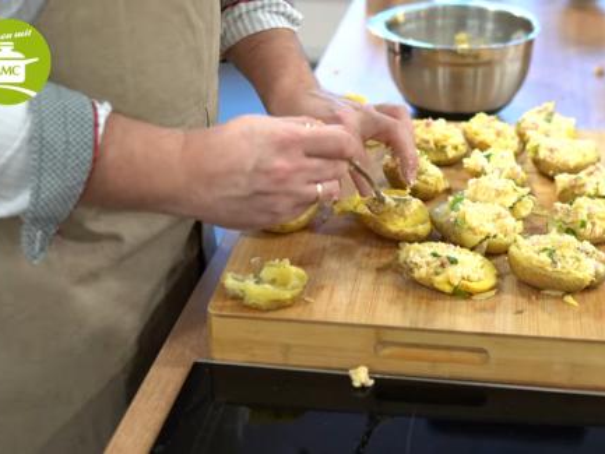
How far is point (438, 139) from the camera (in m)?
1.419
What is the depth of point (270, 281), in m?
1.060
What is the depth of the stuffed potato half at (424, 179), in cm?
132.6
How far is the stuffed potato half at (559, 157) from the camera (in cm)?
139.6
